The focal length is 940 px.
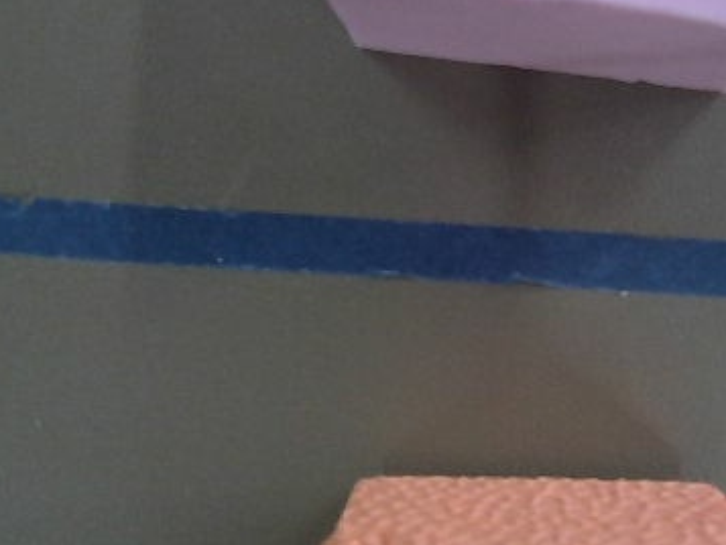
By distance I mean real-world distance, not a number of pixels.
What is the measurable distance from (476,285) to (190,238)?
0.047 meters

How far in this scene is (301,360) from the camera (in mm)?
159

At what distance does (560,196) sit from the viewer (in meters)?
0.154

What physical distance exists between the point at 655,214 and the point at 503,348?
3.4 cm

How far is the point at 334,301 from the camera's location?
15.7 cm

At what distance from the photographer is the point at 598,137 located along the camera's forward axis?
0.152 metres

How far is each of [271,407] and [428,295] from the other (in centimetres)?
3.2

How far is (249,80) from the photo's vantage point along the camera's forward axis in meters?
0.155

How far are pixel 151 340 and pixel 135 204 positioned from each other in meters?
0.022

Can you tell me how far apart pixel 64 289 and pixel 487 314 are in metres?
0.069

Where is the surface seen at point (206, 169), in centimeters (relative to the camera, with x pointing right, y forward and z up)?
(-2.5, 15.7, 1.7)

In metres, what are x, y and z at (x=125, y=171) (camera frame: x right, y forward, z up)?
(-0.038, 0.157, 0.016)

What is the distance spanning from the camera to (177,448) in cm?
16.1

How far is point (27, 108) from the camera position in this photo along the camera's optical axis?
157 mm

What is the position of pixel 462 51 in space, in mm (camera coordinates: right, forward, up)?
(15, 142, 34)

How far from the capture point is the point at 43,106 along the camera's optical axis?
15.7 centimetres

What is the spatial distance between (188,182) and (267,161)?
0.013m

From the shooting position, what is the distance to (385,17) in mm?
119
